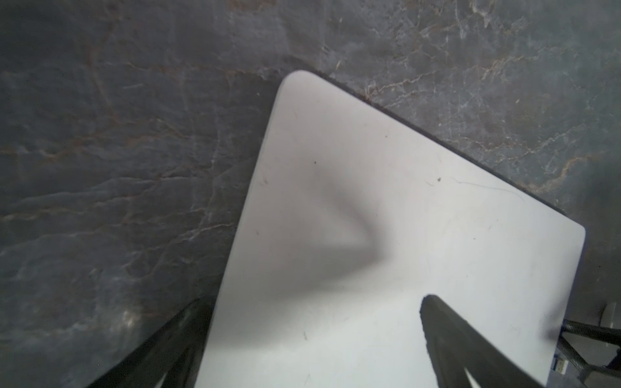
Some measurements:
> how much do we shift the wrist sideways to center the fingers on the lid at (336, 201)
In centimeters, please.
1.2 centimeters to the right
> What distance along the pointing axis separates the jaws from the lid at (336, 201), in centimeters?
around 3.5 centimeters
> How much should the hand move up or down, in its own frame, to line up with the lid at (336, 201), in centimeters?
3.2 centimeters up
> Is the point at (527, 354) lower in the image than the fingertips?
yes
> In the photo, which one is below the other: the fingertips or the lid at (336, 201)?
the fingertips
